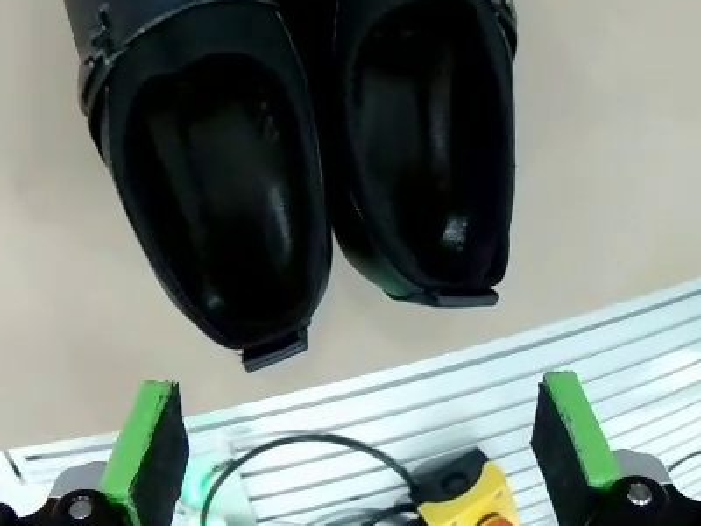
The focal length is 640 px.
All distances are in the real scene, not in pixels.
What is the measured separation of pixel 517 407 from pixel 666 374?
0.584 feet

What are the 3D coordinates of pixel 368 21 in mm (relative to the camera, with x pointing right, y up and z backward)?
(5, 70, -176)

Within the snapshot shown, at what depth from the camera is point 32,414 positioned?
31.0cm

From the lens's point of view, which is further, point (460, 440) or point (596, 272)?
point (460, 440)

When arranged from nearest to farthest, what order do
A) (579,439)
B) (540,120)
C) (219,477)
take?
1. (579,439)
2. (540,120)
3. (219,477)

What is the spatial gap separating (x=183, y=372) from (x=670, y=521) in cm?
26.5

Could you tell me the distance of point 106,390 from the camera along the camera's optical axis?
314 mm

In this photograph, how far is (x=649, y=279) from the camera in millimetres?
366

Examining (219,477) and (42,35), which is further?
(219,477)

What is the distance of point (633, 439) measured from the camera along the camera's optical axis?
622 mm

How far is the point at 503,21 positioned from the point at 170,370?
23.1cm

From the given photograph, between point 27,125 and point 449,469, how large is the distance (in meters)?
0.46

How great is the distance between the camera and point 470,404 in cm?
54.6

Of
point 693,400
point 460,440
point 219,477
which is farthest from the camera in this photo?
point 693,400

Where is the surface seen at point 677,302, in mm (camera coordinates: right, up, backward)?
(317, -43, -562)

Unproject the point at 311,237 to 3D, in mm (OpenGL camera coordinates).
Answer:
(-13, 8, -210)

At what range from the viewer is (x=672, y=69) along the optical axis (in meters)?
0.32

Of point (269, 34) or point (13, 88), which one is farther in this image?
point (13, 88)

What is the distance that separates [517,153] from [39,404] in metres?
0.28

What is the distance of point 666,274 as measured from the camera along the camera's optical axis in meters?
0.37

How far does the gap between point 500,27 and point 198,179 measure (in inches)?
4.45

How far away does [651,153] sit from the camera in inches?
13.10

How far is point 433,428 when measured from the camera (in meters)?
0.55
